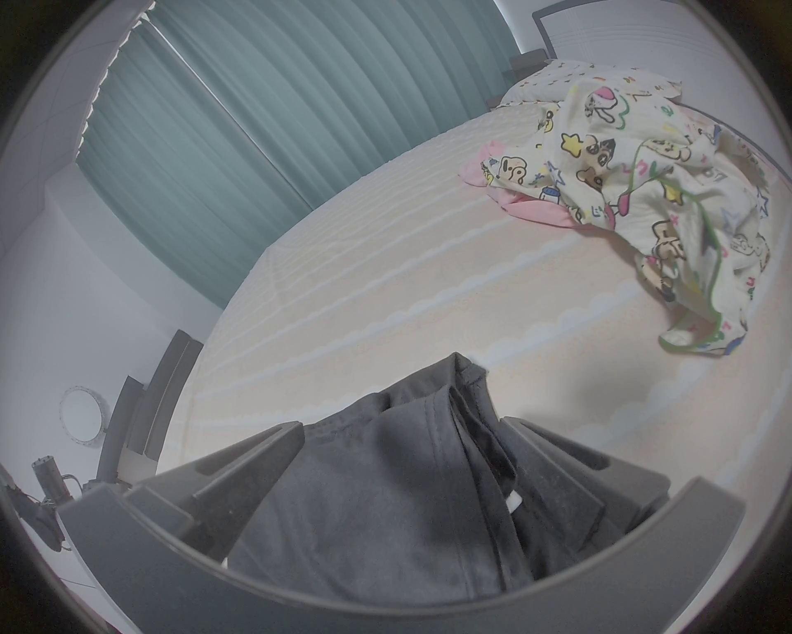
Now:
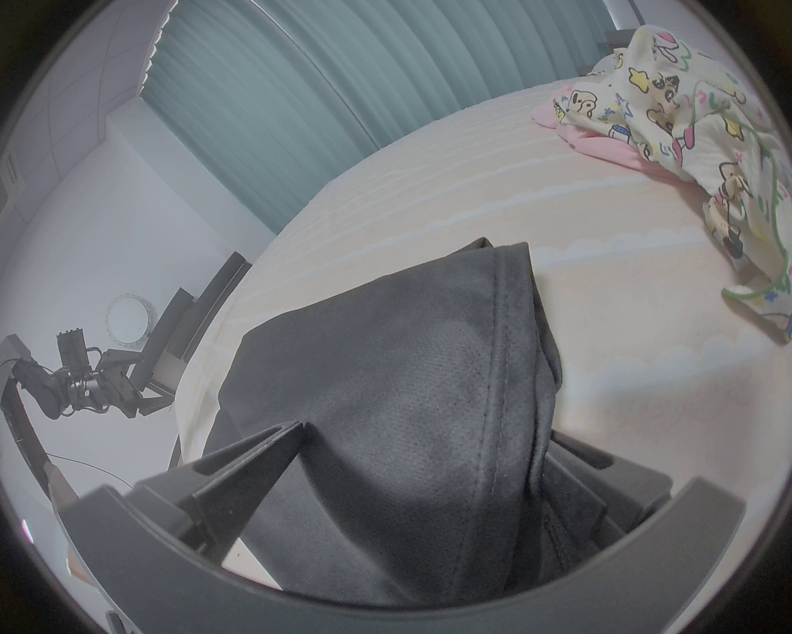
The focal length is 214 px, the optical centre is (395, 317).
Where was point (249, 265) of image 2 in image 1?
[198, 345]
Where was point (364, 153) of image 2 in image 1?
[298, 215]
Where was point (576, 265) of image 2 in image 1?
[535, 353]
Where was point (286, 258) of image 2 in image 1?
[241, 346]
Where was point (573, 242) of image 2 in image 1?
[528, 328]
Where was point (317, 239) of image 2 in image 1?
[272, 326]
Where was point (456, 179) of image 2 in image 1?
[403, 258]
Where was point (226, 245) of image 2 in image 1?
[169, 323]
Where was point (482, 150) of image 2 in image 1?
[420, 220]
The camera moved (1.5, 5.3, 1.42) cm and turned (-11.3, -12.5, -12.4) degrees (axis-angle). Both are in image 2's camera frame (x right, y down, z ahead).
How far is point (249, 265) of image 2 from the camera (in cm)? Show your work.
In image 1: (198, 345)
Lens distortion: too large to triangulate
Estimated depth ≈ 198.5 cm
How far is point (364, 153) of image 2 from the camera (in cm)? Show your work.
In image 1: (298, 215)
Lens distortion: too large to triangulate
Estimated depth ≈ 127.5 cm
